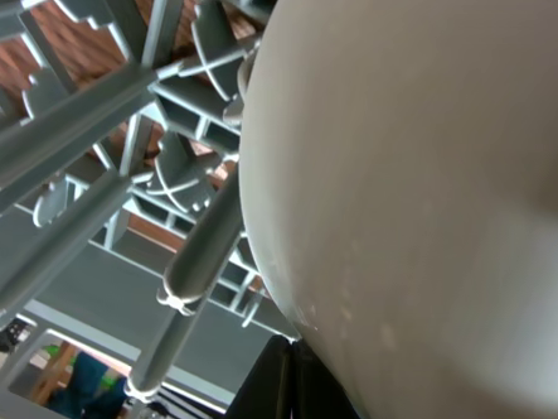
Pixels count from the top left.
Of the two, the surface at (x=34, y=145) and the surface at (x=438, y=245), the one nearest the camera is the surface at (x=438, y=245).
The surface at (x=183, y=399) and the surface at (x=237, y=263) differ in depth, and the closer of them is the surface at (x=237, y=263).
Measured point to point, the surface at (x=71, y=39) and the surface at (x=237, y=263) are 11.5 cm apart.
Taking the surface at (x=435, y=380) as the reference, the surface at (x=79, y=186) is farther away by 12.5 cm.
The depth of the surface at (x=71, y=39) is 16.3 cm.
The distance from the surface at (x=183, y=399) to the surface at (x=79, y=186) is 16.8 cm.
